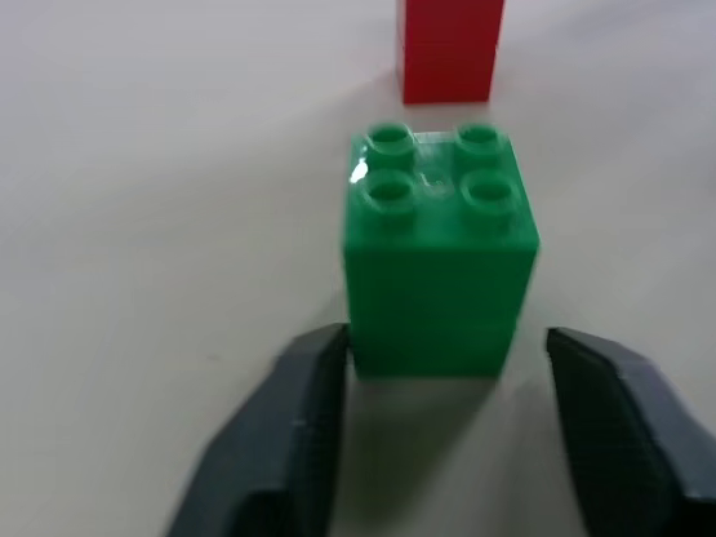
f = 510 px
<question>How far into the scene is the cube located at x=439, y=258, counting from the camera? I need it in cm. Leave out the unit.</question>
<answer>8.2</answer>
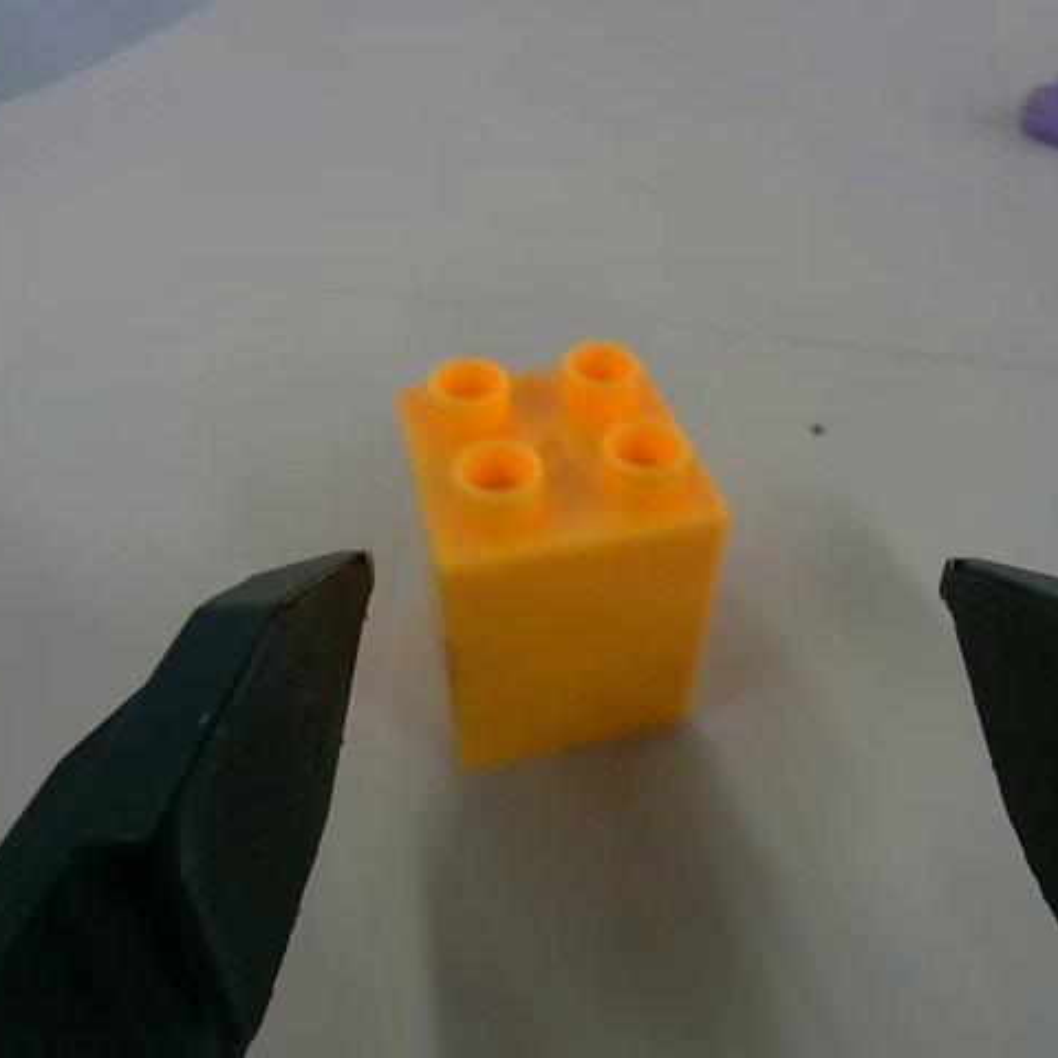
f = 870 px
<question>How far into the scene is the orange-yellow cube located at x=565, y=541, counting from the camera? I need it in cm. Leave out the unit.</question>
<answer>9.7</answer>
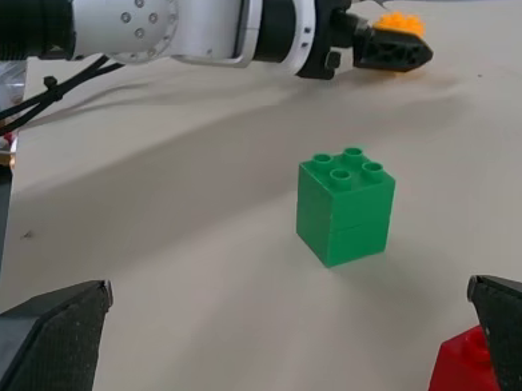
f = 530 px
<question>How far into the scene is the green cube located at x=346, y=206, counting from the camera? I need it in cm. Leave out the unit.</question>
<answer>22.7</answer>
